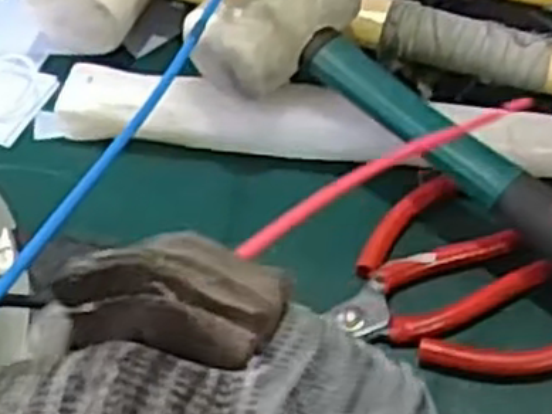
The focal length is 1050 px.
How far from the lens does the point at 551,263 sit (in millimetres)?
401

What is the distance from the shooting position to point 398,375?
0.636 feet

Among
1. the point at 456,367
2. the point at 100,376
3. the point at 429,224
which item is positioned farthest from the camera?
the point at 429,224

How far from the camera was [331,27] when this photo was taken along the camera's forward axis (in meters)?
0.439

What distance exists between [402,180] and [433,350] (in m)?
0.086

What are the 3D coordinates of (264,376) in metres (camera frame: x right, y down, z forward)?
(-0.002, 0.030, 0.185)

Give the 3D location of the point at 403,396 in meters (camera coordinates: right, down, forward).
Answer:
(0.023, 0.034, 0.191)

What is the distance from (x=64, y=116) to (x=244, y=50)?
9.8cm

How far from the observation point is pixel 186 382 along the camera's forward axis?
18.0 cm

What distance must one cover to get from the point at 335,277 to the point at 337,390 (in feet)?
0.797

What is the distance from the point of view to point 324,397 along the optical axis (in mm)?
184

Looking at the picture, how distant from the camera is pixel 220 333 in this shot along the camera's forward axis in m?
0.188

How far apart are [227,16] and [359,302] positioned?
0.127 meters

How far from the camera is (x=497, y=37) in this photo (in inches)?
18.18

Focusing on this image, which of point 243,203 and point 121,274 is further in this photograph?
point 243,203

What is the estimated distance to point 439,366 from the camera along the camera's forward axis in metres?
0.400

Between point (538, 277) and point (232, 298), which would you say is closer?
point (232, 298)

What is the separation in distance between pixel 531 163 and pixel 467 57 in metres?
0.065

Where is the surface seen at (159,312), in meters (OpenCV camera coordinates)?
(-0.021, 0.019, 0.192)

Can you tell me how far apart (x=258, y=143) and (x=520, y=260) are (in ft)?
0.391

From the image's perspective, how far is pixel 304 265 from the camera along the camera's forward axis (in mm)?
438

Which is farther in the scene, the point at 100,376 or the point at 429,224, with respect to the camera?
the point at 429,224

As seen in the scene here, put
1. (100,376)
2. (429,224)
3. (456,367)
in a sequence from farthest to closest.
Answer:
1. (429,224)
2. (456,367)
3. (100,376)
